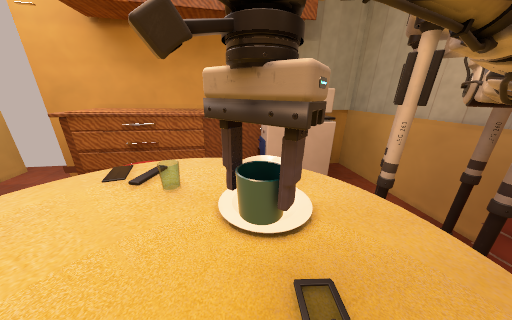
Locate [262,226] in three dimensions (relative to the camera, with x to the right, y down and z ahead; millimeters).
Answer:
(16, 162, 440)

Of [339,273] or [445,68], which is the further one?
[445,68]

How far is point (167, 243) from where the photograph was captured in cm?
40.0

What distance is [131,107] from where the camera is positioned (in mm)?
2173

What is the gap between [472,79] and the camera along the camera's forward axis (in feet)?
1.51

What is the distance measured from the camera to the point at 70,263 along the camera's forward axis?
1.145 feet

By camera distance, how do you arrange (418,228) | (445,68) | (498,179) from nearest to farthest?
(418,228) → (498,179) → (445,68)

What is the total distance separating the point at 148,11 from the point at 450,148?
86.05 inches

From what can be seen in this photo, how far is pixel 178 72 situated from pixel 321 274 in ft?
7.97

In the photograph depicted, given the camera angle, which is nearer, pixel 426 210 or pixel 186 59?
pixel 426 210

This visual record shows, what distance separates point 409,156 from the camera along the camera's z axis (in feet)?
6.01

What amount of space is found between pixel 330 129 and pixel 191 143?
55.14 inches

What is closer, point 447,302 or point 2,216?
point 447,302

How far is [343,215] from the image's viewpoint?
1.656ft

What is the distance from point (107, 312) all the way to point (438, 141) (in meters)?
2.28

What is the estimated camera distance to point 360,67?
2.40 metres

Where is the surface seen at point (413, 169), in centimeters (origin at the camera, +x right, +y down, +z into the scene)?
(157.3, 9.5, 180.0)

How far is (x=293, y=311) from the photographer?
278 mm

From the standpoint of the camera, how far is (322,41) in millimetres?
2271

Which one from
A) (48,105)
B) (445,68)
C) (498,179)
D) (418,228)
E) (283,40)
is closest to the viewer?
(283,40)

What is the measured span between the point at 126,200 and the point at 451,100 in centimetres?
227.7

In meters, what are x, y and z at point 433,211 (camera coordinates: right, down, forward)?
(1.618, 0.469, 1.643)

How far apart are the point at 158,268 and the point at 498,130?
1231mm
